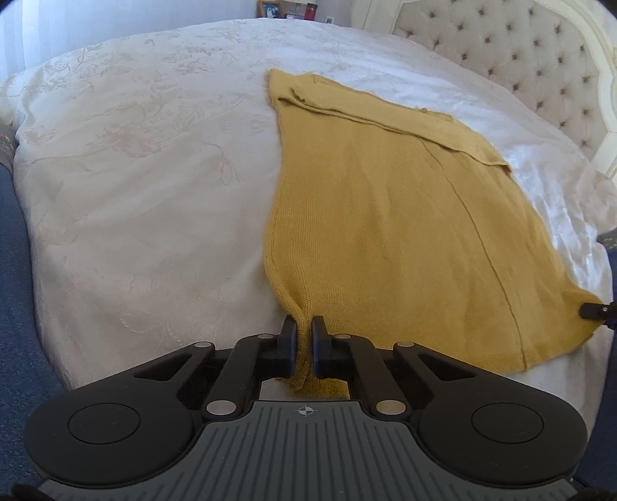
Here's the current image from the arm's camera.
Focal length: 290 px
Does the mustard yellow knit garment seen at column 385, row 215 lie farther from the camera than pixel column 179, row 35? Answer yes or no.
Answer:
no
Please tell me the depth of the white bedspread seen at column 135, row 173 as seen from the camera. Use millimeters. Reply in plain English.
Answer:
Measured from the camera, the white bedspread seen at column 135, row 173 is 208 millimeters away.
How much distance lies between the mustard yellow knit garment seen at column 385, row 215 and the white bedspread seen at column 135, row 173, point to point (millimeters)? Reply in plain English.
Answer:
Between the mustard yellow knit garment seen at column 385, row 215 and the white bedspread seen at column 135, row 173, the distance is 218 millimeters.
What's the distance to pixel column 405, row 167 from the camera position (millimeters)? Reply in plain English.
Answer:
Relative to the camera, pixel column 405, row 167 sits at a depth of 296 millimeters.
Please determine whether pixel column 428, row 104 is closer to the camera than pixel column 530, row 113. Answer yes or no.
Answer:
yes
Depth ordering question: pixel column 511, row 178 in front of pixel column 292, row 298 relative to the camera? Answer yes or no.
Answer:
no
Along the viewing direction, how far away is pixel column 171, row 246 (millimeters)? Reply in plain English.
Answer:
Measured from the camera, pixel column 171, row 246 is 179 millimeters away.
